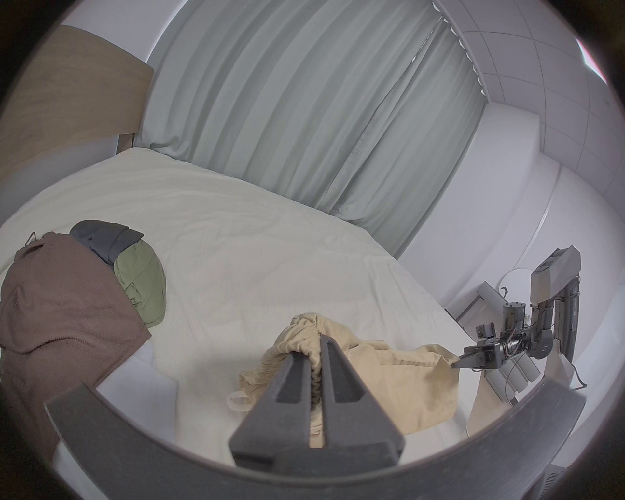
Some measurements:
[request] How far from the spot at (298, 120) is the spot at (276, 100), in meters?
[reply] Close to 0.187 m.
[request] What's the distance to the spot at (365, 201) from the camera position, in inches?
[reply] 57.1 in or so.
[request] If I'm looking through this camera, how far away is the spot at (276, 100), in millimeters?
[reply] Depth: 795 mm.
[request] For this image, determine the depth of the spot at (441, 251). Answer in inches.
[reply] 68.7 in, roughly.
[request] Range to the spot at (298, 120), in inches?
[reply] Maybe 35.8 in.
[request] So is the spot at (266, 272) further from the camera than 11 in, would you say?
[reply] Yes
